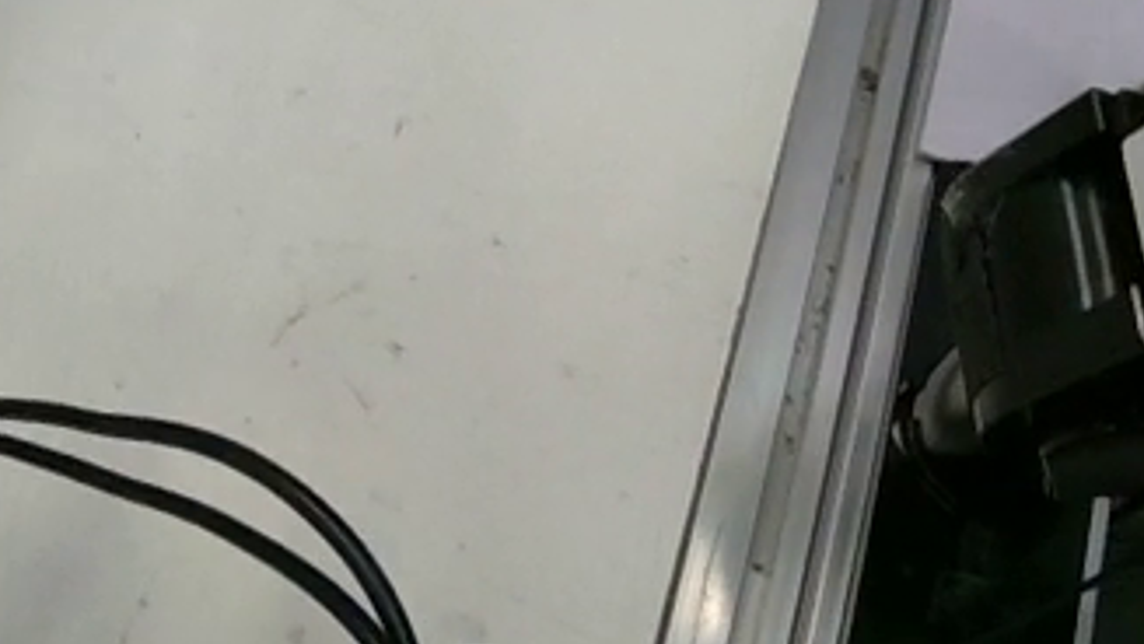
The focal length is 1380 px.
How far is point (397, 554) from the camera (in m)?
0.430
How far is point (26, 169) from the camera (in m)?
0.463
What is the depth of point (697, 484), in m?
0.444
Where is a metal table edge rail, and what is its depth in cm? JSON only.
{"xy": [736, 600], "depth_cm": 43.5}
